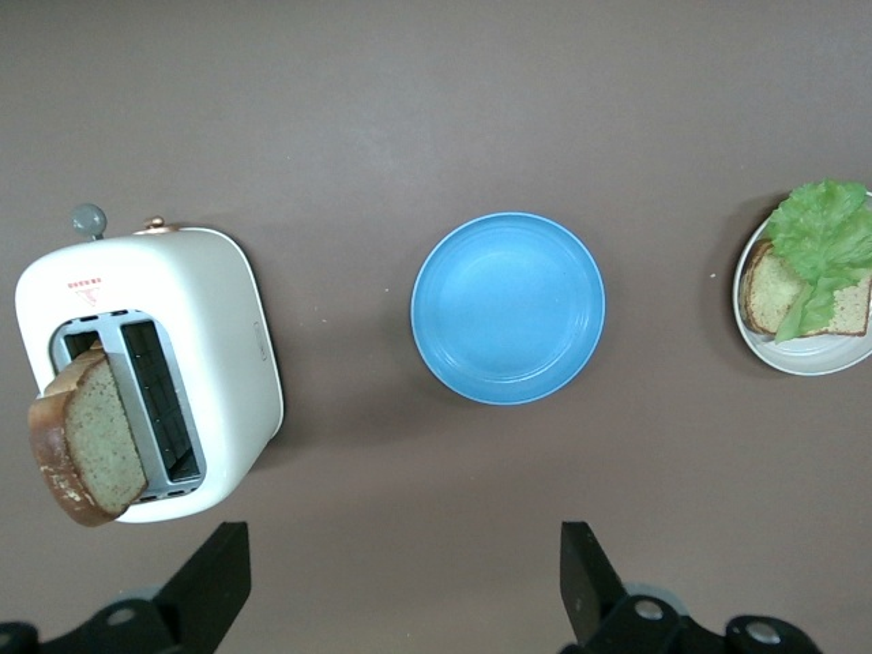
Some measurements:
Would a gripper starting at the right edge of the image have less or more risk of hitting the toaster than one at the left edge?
less

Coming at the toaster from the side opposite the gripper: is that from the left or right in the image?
left

